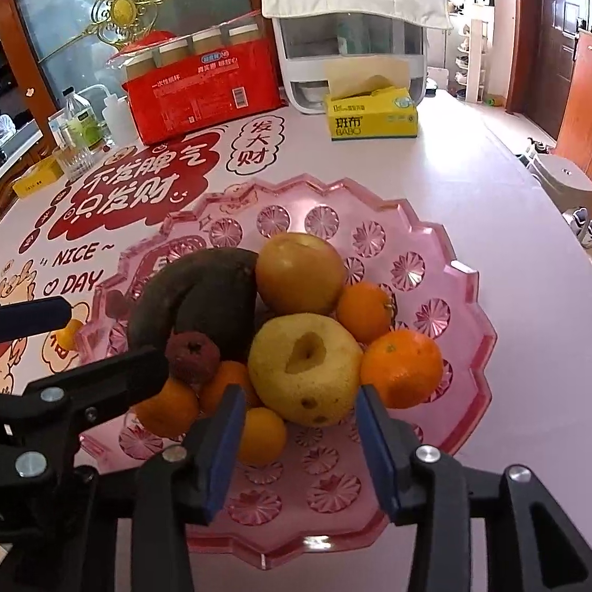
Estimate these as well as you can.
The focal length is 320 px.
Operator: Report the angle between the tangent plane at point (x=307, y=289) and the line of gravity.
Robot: 49 degrees.
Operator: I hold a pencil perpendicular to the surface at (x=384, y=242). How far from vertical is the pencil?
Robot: 47 degrees.
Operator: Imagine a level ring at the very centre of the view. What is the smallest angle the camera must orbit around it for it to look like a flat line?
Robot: 53 degrees.
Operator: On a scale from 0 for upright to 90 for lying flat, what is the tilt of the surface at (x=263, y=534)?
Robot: 39 degrees.
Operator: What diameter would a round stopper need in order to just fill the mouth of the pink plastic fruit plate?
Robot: 26 centimeters.
